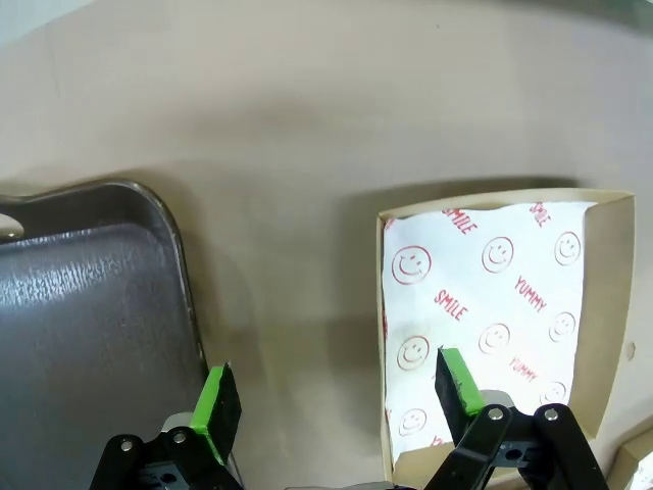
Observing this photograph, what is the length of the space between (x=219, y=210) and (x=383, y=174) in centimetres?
7.1

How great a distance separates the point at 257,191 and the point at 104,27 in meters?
0.12

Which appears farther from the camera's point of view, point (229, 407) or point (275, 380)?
point (275, 380)

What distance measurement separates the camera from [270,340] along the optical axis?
16.4 centimetres

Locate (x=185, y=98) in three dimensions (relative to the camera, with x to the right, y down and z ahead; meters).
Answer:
(-0.061, -0.066, 0.144)

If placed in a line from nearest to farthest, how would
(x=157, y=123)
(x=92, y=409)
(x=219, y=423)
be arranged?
(x=219, y=423) < (x=157, y=123) < (x=92, y=409)

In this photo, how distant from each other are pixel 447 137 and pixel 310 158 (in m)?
0.06

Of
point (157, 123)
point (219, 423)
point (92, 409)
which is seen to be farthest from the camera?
point (92, 409)

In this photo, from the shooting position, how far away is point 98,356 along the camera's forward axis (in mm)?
160

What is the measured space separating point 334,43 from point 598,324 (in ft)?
0.63

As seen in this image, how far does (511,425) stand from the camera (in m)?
0.09

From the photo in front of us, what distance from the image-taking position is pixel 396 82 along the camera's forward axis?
146mm

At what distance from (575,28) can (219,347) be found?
250 millimetres

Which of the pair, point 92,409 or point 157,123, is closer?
point 157,123

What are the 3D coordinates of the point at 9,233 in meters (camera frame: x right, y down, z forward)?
(-0.171, -0.009, 0.147)

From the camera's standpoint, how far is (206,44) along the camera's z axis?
140 millimetres

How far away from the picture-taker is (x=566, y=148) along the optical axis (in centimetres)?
15.2

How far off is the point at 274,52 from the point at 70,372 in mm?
194

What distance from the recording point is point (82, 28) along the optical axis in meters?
0.13

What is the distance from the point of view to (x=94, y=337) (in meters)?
0.16

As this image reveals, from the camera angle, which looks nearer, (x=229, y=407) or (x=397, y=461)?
(x=229, y=407)

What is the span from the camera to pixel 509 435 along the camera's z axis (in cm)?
8.5

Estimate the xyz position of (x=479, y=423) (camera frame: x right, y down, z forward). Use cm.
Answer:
(4.2, 4.7, 8.7)
